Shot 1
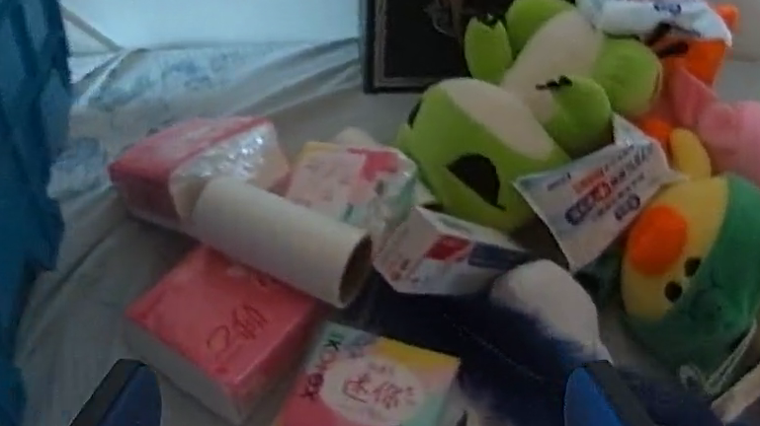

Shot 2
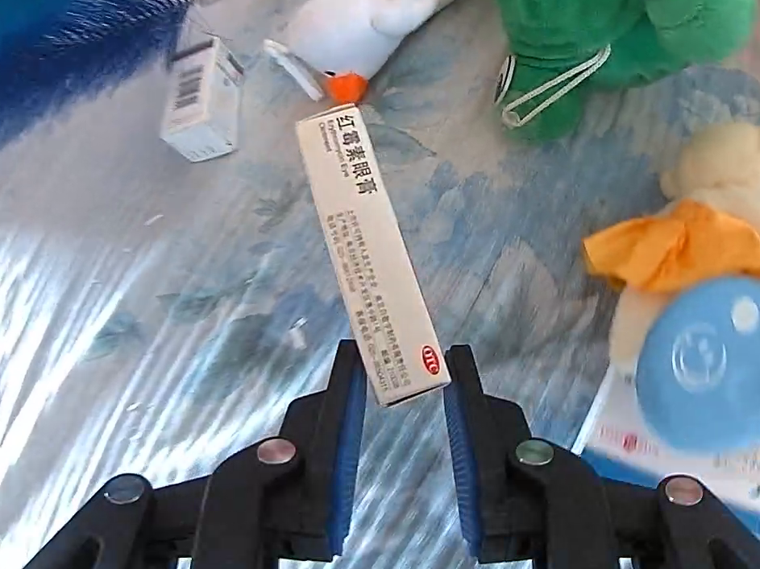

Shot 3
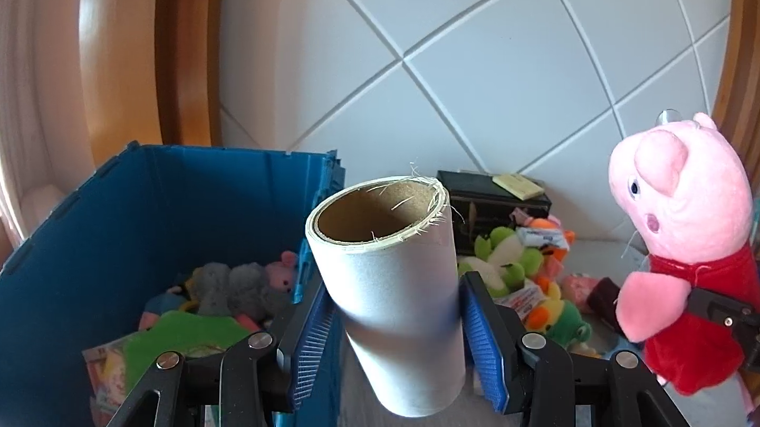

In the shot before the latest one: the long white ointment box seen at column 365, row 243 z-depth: 11 centimeters
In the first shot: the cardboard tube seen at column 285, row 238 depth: 34 centimeters
